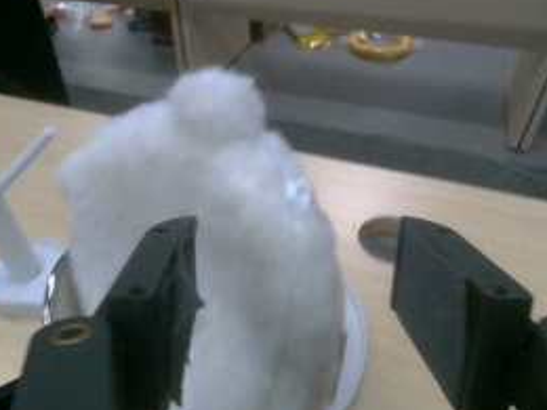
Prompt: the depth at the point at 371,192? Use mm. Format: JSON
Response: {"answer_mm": 385}

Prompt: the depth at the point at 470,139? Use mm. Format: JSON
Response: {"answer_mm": 1583}

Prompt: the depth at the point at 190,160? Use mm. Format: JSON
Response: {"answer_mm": 151}

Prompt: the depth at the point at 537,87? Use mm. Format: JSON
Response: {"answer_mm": 1400}

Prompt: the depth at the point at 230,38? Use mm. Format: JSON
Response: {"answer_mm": 1931}

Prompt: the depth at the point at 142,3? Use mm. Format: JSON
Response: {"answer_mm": 1563}

